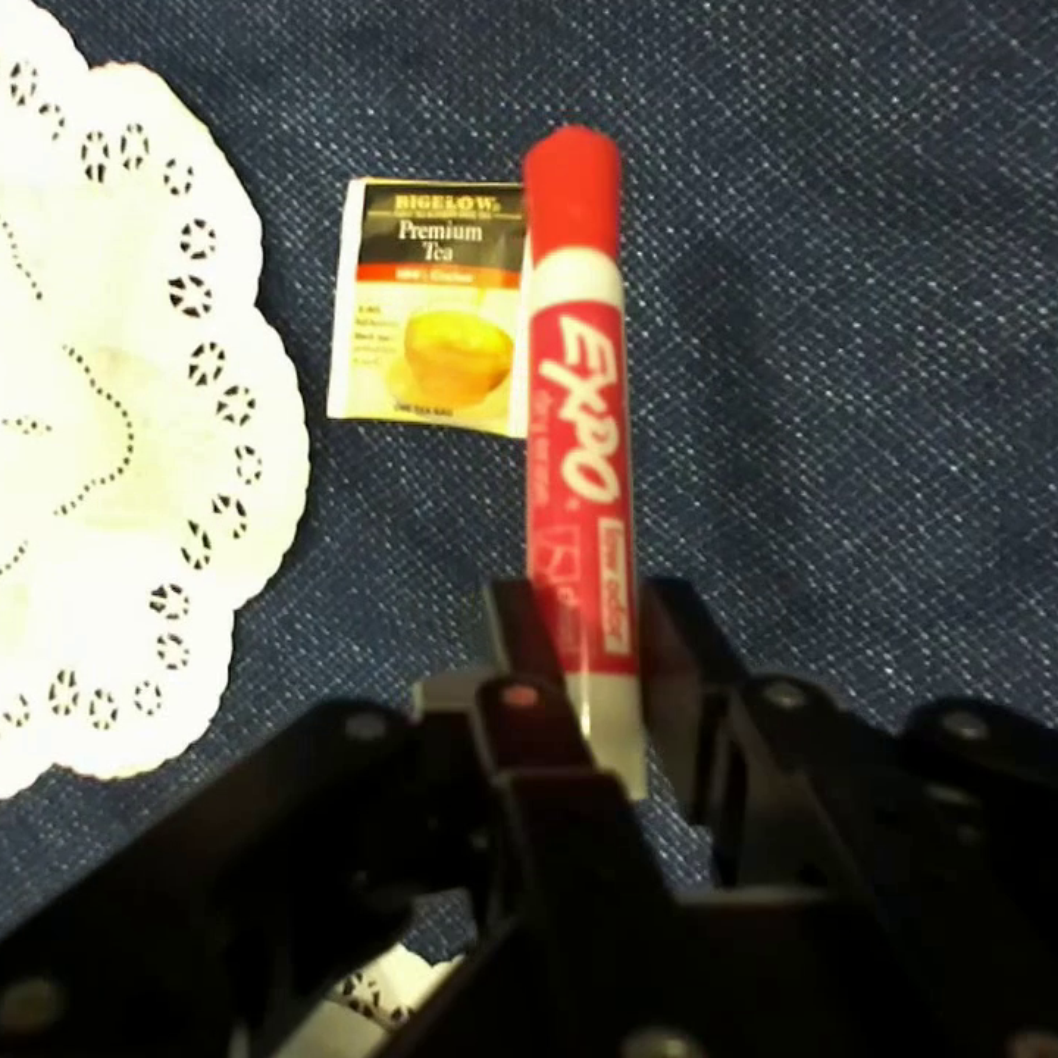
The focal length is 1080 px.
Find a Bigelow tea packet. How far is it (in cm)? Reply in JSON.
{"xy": [429, 310], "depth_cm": 27.9}
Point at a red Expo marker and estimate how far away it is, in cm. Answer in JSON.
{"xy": [581, 428], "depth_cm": 17.8}
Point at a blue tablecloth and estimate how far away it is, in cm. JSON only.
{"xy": [939, 353], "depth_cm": 23.9}
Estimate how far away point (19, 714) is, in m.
0.34
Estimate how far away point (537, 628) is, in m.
0.15
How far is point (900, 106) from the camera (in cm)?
23.8
